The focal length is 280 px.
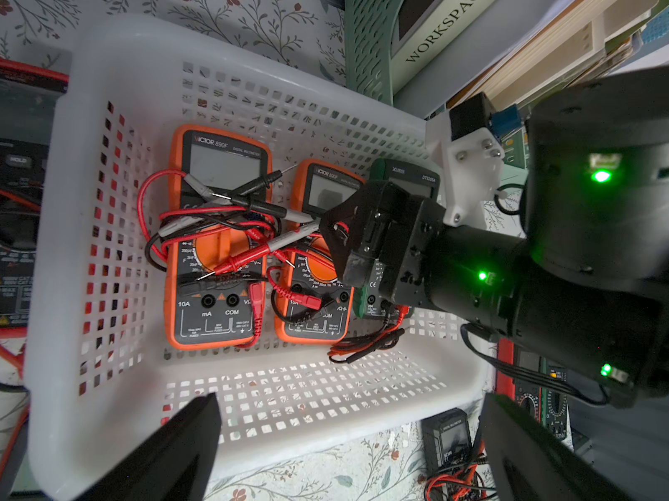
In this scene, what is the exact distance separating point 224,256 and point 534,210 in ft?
0.706

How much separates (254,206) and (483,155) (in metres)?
0.181

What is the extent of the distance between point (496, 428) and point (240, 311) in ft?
0.688

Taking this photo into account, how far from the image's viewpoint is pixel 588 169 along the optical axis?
9.2 centimetres

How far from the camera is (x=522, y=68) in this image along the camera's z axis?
11.44 inches

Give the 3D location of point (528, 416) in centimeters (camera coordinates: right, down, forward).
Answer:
(5.5, 4.4, 7.7)

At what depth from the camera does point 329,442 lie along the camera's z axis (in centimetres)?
20.6

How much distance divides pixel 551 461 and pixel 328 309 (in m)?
0.225

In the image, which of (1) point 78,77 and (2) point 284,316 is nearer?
(1) point 78,77

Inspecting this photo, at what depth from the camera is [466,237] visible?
16.9 centimetres

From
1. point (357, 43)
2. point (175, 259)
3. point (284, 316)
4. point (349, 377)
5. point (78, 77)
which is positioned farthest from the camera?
point (357, 43)

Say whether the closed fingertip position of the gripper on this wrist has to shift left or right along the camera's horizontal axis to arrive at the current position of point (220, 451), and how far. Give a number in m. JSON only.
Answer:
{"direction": "left", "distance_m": 0.075}

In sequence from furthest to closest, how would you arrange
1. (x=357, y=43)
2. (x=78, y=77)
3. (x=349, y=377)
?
(x=357, y=43) → (x=349, y=377) → (x=78, y=77)

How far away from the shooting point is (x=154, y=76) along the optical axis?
0.189 metres

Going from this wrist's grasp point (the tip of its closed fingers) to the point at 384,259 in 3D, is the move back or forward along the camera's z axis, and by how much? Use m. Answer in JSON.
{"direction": "forward", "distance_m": 0.085}

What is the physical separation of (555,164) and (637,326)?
0.071 metres

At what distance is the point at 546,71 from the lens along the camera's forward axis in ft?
0.927

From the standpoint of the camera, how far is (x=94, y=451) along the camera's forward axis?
0.154 m

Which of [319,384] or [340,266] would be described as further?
[319,384]

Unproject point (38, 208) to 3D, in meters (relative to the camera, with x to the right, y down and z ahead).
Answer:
(-0.184, -0.024, 0.183)

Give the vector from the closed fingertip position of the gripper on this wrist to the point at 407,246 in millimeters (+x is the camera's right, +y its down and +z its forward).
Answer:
(40, -53, 73)

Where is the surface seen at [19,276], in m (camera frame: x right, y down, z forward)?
(-0.190, 0.015, 0.179)

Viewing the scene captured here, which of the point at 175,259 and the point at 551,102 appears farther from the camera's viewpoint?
the point at 175,259

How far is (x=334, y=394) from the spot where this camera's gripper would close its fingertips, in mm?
175

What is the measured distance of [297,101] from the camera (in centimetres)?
22.9

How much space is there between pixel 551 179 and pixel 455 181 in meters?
0.098

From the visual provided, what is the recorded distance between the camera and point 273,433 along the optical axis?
0.649 feet
